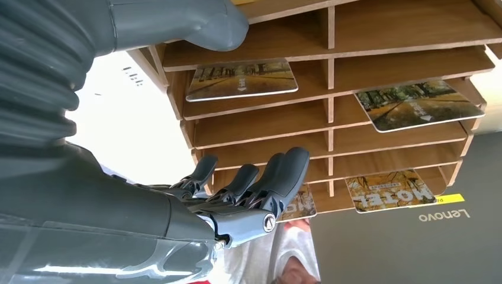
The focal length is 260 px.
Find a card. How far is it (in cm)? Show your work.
Position in the image: (422, 103)
Edges: (367, 112), (465, 97)
Size in pixels = sqrt((465 - 367)**2 + (112 - 97)**2) = 99 px
Physical size ~ 5.3 cm
Depth = focal length * physical size / size in pixels = 260 * 5.3 / 99 = 13.9 cm
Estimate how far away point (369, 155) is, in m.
0.208
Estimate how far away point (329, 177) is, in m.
0.205
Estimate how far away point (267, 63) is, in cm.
14.8
